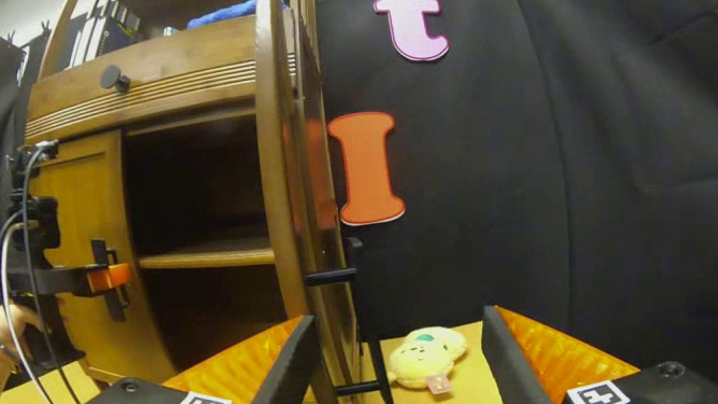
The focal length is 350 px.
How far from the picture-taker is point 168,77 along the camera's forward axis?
437mm

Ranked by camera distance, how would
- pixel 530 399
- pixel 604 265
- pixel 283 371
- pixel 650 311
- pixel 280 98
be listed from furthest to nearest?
1. pixel 604 265
2. pixel 650 311
3. pixel 280 98
4. pixel 283 371
5. pixel 530 399

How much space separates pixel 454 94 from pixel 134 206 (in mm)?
869

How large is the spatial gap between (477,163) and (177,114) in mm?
773

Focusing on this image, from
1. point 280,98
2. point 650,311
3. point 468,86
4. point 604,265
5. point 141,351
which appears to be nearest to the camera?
point 280,98

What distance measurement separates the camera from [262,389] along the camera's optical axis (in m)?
0.090

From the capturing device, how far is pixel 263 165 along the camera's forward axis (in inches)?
6.59

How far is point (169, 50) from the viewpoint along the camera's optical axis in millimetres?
440

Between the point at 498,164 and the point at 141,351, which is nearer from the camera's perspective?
the point at 141,351

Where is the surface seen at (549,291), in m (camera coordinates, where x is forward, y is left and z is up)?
(0.906, -0.570, -0.325)

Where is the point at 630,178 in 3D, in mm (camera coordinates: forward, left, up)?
(661, -670, 49)

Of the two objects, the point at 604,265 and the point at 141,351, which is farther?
the point at 604,265

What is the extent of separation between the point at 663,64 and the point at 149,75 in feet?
3.458

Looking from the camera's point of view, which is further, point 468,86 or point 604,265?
point 468,86

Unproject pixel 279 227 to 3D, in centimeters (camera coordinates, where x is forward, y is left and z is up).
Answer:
(16.8, 4.0, -1.5)

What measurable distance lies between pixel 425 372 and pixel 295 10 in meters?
0.790

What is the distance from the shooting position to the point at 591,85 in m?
0.732

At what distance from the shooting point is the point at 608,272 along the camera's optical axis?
0.738 metres

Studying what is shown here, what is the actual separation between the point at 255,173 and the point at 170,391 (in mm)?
790

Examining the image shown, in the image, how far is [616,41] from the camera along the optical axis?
0.619 metres

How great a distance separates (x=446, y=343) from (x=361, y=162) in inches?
22.57

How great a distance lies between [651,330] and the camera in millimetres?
575

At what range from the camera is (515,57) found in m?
0.897
